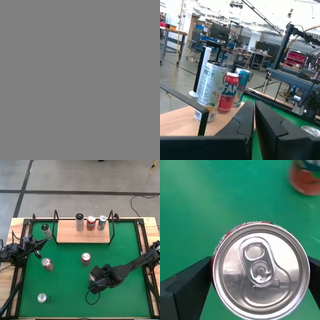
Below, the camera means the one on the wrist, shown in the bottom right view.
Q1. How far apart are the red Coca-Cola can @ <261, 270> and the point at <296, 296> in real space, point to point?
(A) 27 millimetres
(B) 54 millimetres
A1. (A)

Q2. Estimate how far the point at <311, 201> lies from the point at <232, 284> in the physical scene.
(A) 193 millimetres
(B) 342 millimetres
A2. (A)

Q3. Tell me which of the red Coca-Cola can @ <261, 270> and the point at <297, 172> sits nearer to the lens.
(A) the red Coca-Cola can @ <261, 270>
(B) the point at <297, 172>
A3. (A)

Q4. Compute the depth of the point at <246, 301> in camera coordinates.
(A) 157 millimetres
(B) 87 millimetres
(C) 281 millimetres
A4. (B)

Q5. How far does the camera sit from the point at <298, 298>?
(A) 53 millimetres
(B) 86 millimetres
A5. (B)

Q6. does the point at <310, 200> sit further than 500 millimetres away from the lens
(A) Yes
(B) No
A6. (B)

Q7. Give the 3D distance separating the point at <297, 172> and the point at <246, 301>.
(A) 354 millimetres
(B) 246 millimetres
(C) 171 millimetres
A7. (C)

